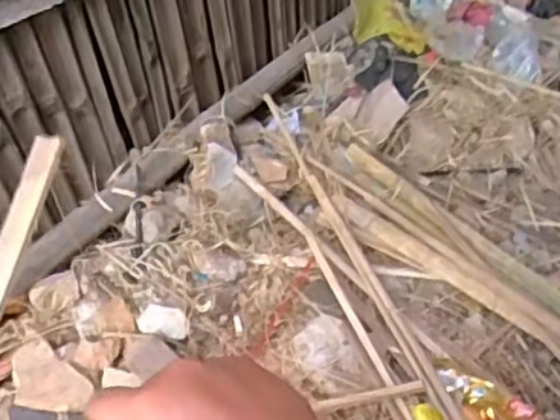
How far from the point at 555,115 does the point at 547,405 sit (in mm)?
512

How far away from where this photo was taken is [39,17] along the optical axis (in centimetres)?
89.8

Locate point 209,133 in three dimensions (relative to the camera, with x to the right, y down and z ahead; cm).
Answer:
(-10.4, -11.2, 111.6)

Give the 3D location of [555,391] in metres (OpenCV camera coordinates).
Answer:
(0.328, 0.216, 0.890)

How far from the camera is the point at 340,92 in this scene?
4.207 feet

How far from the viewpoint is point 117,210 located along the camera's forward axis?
3.388 feet

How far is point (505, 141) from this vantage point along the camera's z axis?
117.2 cm

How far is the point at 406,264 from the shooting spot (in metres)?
1.002

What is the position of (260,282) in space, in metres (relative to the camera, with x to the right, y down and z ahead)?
(-0.025, 0.096, 0.996)

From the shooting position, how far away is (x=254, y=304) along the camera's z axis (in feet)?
3.186

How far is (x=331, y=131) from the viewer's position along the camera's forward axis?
3.893 ft

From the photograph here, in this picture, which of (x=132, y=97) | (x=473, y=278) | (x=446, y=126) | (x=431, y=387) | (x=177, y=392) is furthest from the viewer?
(x=446, y=126)

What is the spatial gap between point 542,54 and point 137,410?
110.2cm

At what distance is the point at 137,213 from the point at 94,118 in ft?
0.460

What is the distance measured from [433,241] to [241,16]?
0.480m

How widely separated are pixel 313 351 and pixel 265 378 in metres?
0.516

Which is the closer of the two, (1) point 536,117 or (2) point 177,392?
(2) point 177,392

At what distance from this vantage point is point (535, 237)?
1.013 metres

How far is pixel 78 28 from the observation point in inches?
37.39

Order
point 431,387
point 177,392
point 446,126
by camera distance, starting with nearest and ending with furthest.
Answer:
point 177,392
point 431,387
point 446,126

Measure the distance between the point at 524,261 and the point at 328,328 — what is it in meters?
0.284

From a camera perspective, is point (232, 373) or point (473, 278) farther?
point (473, 278)

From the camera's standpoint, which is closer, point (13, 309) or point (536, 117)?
point (13, 309)
